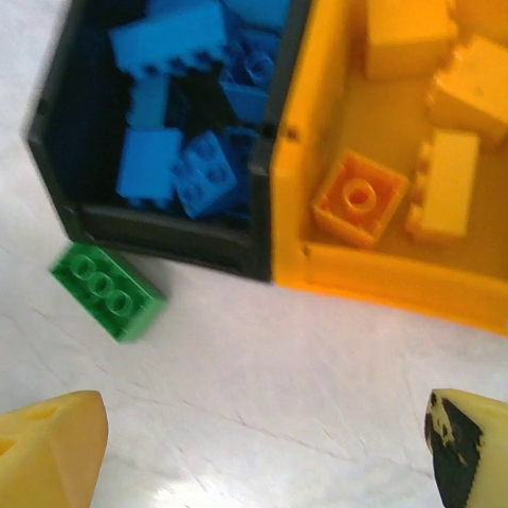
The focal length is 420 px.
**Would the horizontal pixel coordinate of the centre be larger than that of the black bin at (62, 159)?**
yes

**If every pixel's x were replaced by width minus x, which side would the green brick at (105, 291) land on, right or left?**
right

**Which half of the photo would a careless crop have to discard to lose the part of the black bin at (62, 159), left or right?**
left

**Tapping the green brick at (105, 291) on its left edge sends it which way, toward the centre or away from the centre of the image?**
toward the centre

